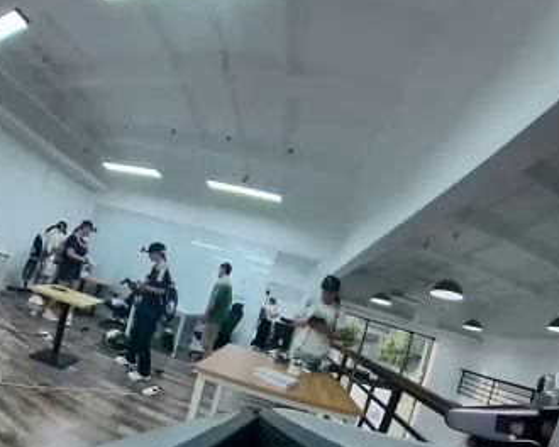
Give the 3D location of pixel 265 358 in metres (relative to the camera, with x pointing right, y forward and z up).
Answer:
(-0.113, 1.978, -1.146)

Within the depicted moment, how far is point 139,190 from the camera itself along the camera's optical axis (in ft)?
17.583

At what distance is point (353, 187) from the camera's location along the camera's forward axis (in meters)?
4.441

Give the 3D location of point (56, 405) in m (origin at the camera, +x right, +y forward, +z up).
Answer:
(-1.654, 1.168, -1.264)

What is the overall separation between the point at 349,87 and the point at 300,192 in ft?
8.377

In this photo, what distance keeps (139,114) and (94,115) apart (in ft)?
3.721

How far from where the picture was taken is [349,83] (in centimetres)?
289.2

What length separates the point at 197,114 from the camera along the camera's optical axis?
394.8 cm

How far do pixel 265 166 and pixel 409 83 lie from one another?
267.8 cm

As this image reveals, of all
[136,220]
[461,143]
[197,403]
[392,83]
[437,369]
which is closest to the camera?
[197,403]

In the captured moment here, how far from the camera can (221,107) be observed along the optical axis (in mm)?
3720

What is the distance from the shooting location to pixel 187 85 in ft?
11.120

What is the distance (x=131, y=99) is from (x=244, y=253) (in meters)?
3.391

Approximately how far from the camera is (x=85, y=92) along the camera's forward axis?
3.637 metres

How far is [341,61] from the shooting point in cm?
265.8

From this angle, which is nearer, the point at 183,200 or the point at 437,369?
the point at 183,200

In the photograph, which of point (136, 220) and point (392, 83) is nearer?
point (392, 83)

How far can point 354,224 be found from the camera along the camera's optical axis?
3820mm

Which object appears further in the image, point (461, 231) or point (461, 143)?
point (461, 231)

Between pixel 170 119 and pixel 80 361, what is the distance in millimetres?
3906

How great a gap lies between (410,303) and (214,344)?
5.251 metres

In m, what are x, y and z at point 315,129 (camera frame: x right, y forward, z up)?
(0.525, 3.707, 1.360)

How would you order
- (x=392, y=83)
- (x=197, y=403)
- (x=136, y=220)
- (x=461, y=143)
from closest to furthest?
1. (x=197, y=403)
2. (x=461, y=143)
3. (x=392, y=83)
4. (x=136, y=220)
